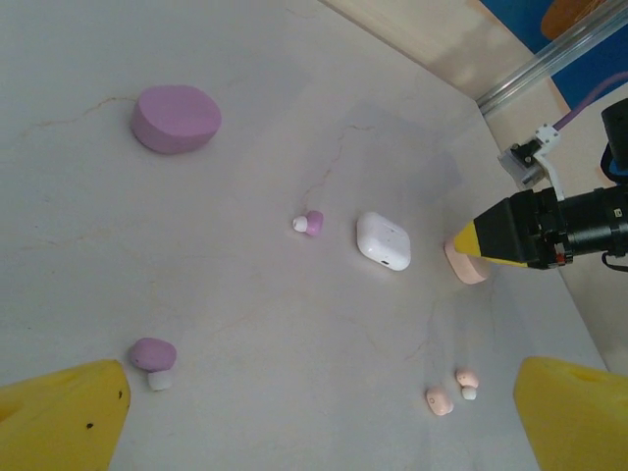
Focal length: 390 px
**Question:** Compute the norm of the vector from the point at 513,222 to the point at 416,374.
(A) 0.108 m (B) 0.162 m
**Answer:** (B) 0.162 m

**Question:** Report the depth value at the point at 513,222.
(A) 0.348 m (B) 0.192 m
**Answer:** (A) 0.348 m

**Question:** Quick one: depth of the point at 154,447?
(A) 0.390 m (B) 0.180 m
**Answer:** (B) 0.180 m

